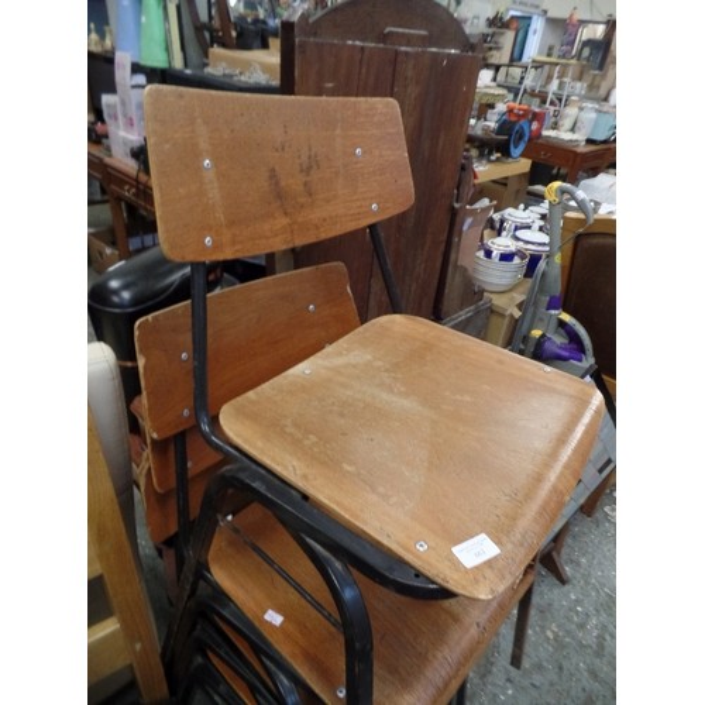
The camera depth at the plywood backrest at pixel <268, 169> is nine hundred thirty-one millimetres.
The camera is separated from pixel <466, 388> by nine hundred sixty-seven millimetres.
In camera coordinates, pixel <437, 61> has a depth of one thousand two hundred sixty-two millimetres.
Taking depth into account, pixel <437, 61> and the plywood backrest at pixel <268, 169> are five hundred thirty-six millimetres apart.
The camera depth at pixel <426, 161> is one thousand three hundred sixty-six millimetres.
